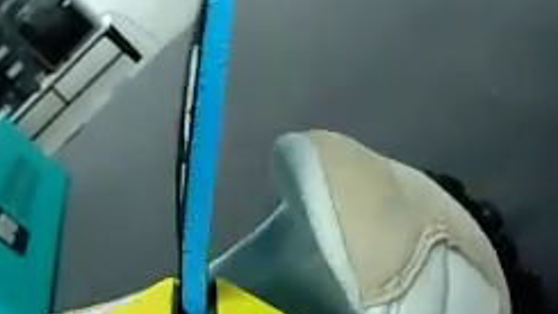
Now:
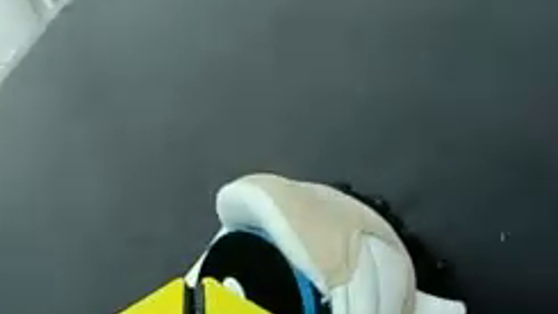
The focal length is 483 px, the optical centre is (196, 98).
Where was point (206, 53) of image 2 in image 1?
[347, 39]
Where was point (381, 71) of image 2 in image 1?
[519, 69]
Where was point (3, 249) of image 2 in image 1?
[109, 207]
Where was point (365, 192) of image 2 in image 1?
[476, 197]
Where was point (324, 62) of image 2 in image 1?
[462, 56]
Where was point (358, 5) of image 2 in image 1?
[507, 0]
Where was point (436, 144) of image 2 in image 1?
out of view
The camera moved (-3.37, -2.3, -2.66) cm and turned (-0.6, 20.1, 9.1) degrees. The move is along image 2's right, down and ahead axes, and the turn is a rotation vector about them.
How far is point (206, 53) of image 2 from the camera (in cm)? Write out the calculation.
Same point in image 1: (347, 39)
Lens distortion: too large to triangulate
Depth ~ 45.6 cm
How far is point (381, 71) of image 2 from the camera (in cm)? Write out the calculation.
Same point in image 1: (519, 69)
Lens distortion: too large to triangulate
Depth ~ 30.2 cm
